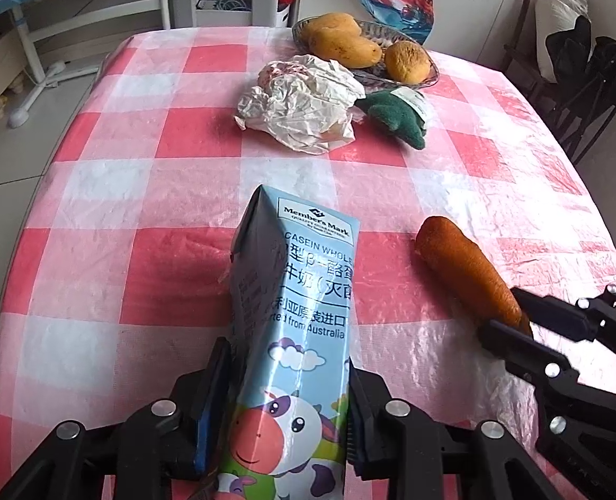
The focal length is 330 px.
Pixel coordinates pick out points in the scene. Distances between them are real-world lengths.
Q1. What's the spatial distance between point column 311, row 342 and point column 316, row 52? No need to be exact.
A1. 261mm.

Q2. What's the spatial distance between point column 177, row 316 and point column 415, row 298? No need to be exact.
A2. 118mm.

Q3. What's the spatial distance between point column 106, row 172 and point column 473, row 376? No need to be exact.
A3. 242mm.

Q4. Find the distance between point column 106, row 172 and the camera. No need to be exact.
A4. 172mm.

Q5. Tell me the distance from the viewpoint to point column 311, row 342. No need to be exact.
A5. 85mm.

